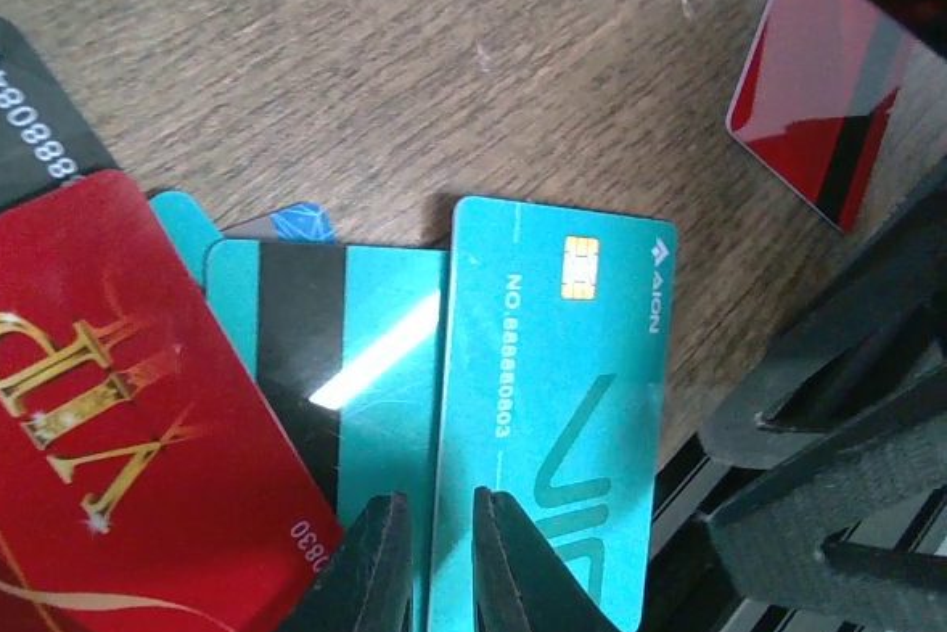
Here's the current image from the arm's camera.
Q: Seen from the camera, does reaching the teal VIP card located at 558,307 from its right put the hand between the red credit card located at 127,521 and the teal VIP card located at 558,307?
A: no
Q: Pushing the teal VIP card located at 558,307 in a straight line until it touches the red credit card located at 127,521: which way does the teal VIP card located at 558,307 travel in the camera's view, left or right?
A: left
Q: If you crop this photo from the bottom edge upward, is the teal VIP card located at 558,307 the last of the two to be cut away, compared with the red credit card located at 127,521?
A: yes
